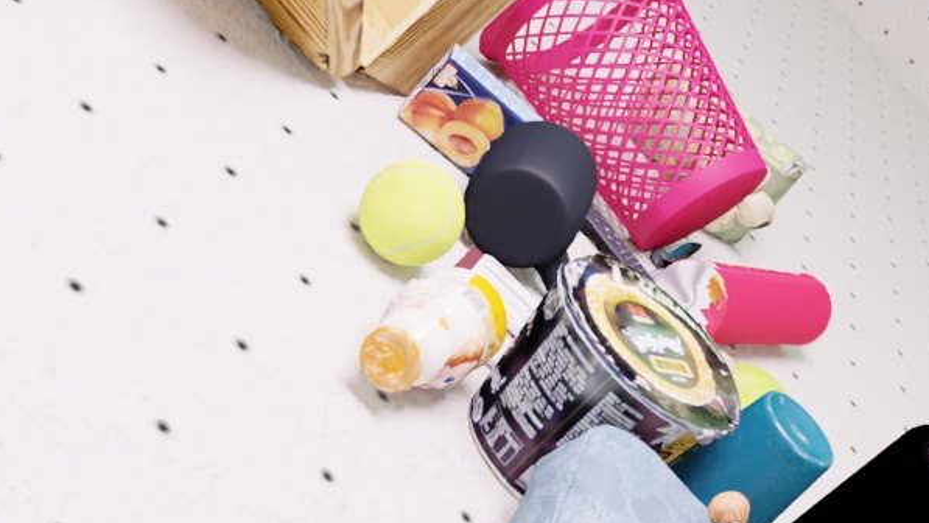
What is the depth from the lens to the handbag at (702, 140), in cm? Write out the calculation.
Edges: (633, 169), (803, 169)
Physical size across the view: about 16.3 cm
Size in pixels = 803 - 633 = 170 px
Focal length: about 1430 px
Distance = focal length * physical size / size in pixels = 1430 * 16.3 / 170 = 137.1 cm
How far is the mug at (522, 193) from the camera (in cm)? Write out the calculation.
Edges: (566, 128), (492, 257)
Physical size across the view: about 10.6 cm
Size in pixels = sqrt((566 - 492)^2 + (257 - 128)^2) = 149 px
Distance = focal length * physical size / size in pixels = 1430 * 10.6 / 149 = 101.7 cm
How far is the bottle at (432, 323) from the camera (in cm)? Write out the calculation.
Edges: (362, 340), (505, 340)
Physical size across the view: about 8.0 cm
Size in pixels = 505 - 362 = 143 px
Distance = focal length * physical size / size in pixels = 1430 * 8.0 / 143 = 80.0 cm
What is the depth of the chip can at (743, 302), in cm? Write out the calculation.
Edges: (657, 282), (831, 305)
Physical size across the view: about 14.9 cm
Size in pixels = sqrt((831 - 657)^2 + (305 - 282)^2) = 176 px
Distance = focal length * physical size / size in pixels = 1430 * 14.9 / 176 = 121.1 cm
